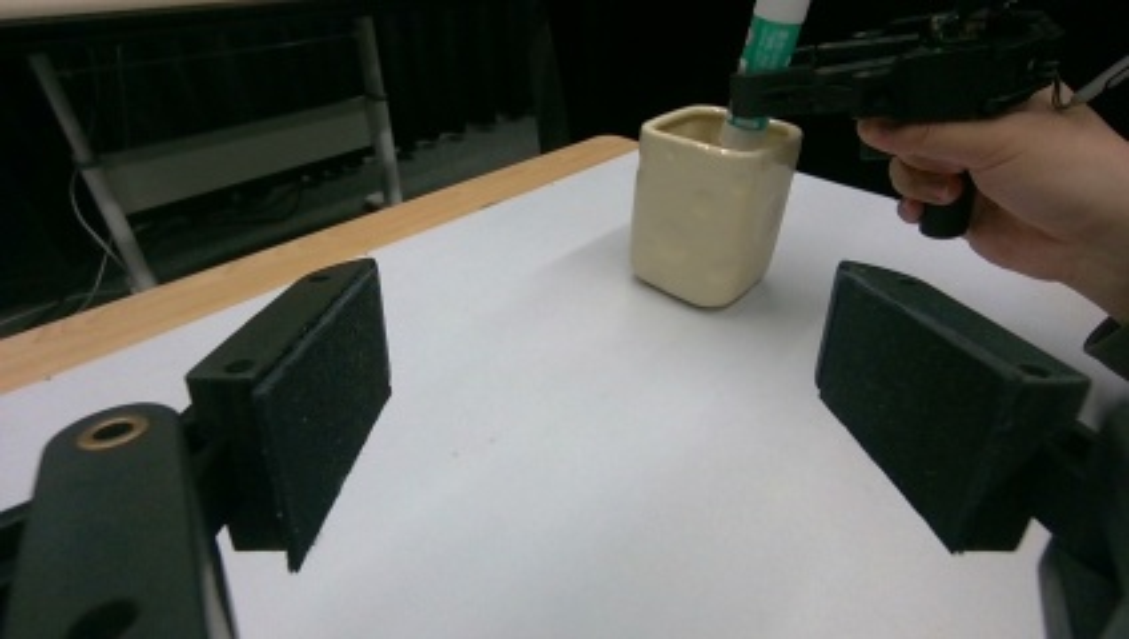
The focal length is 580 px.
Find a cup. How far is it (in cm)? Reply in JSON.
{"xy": [712, 190], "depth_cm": 33.1}
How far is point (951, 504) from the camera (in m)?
0.081
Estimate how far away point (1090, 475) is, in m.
0.066
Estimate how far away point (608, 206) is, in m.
0.518
